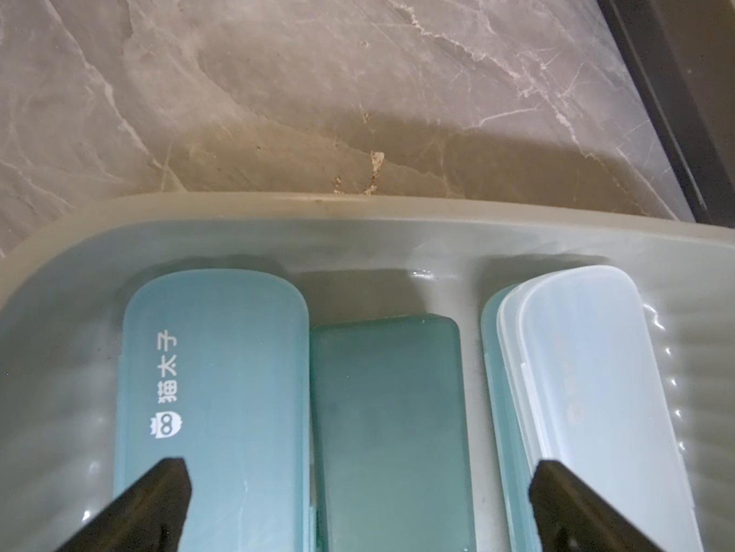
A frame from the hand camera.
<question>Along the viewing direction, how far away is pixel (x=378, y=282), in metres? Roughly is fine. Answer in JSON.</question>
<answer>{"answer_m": 0.19}</answer>
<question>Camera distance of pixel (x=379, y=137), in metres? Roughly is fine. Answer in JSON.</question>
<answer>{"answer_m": 0.20}</answer>
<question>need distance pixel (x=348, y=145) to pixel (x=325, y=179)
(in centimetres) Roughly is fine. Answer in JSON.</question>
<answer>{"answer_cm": 2}</answer>
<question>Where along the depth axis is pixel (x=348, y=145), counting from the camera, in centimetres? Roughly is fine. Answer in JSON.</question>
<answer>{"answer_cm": 20}</answer>
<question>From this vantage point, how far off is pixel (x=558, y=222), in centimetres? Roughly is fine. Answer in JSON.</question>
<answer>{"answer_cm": 15}</answer>
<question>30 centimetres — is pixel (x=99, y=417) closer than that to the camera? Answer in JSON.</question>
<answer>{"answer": true}</answer>
